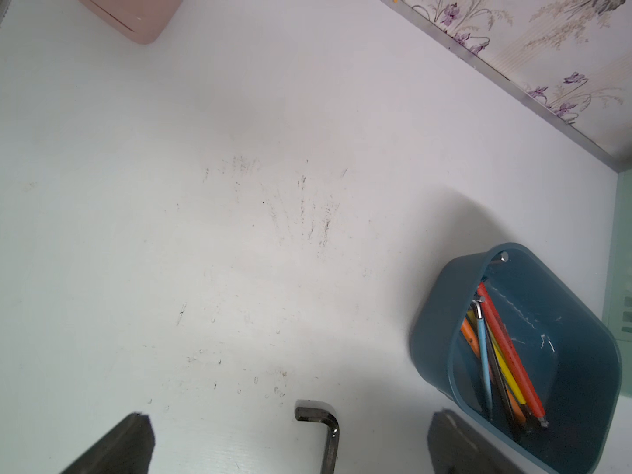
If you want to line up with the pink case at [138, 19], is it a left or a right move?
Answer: Left
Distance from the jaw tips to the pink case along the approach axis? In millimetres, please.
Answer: Approx. 223 mm
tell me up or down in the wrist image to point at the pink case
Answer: Up
